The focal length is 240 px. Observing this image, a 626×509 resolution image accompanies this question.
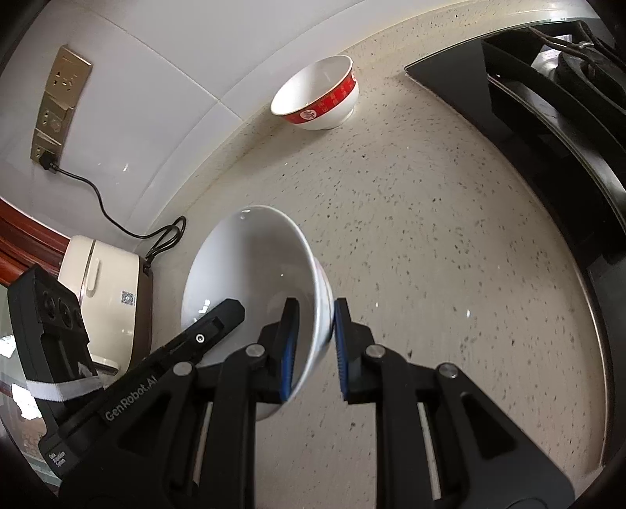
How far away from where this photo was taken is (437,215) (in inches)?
6.63

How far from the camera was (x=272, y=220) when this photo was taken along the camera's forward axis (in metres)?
0.14

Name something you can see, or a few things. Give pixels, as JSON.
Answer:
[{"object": "black gas stove", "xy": [547, 117]}, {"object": "red band", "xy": [334, 98]}, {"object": "white appliance", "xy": [110, 282]}]

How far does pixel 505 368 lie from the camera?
0.10 meters

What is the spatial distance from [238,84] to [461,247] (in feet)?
1.14

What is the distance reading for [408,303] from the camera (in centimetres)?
15.9

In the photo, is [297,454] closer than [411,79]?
Yes

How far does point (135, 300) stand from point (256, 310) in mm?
376

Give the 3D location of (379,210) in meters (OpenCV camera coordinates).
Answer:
(0.053, -0.034, 0.199)

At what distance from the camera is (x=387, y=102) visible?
240 millimetres

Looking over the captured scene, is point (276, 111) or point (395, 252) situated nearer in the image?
point (395, 252)

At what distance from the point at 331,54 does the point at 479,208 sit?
28.4cm

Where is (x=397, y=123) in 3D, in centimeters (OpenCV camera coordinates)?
(8.6, -13.5, 22.1)

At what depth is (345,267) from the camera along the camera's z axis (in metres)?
0.20

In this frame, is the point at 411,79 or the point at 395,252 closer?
the point at 395,252

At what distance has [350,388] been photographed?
66mm

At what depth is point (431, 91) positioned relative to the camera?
0.674 feet

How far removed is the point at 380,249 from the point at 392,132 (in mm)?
129
